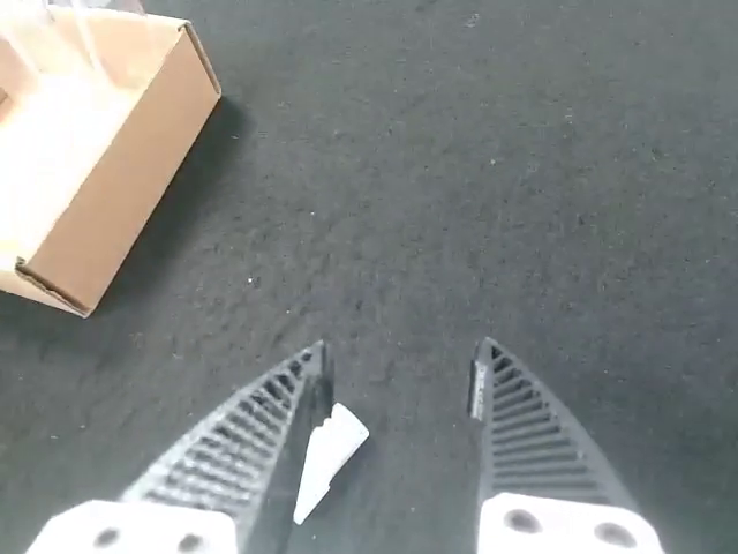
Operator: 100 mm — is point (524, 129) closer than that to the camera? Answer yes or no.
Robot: No
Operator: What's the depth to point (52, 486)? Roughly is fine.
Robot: 214 mm from the camera.
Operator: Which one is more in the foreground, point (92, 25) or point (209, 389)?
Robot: Point (209, 389) sits closer.
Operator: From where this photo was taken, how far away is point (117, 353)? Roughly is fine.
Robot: Approximately 234 mm.
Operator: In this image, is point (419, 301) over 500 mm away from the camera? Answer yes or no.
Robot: No
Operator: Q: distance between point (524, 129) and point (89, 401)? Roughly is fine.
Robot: Around 234 mm.
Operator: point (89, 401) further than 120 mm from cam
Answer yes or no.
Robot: Yes
